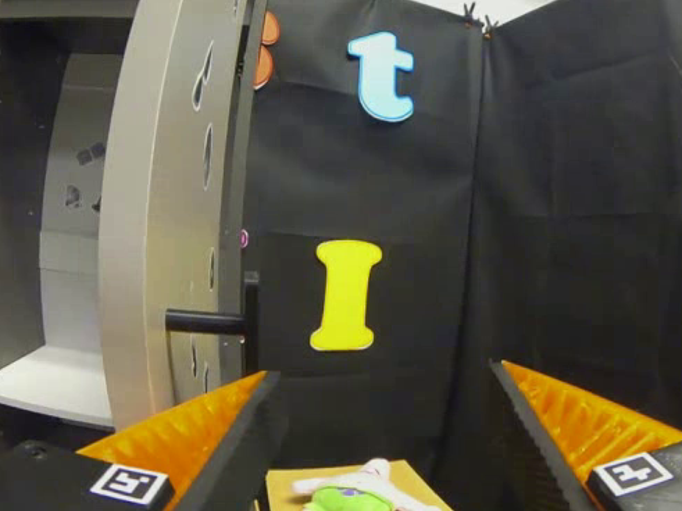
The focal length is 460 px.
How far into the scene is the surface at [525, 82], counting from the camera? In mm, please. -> 1027 millimetres
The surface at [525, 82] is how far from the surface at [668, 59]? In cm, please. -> 44.0 centimetres
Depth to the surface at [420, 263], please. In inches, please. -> 46.0 inches
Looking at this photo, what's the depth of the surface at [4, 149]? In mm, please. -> 535 millimetres
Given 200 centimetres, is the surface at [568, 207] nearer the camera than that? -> yes
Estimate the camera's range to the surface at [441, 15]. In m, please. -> 1.151 metres
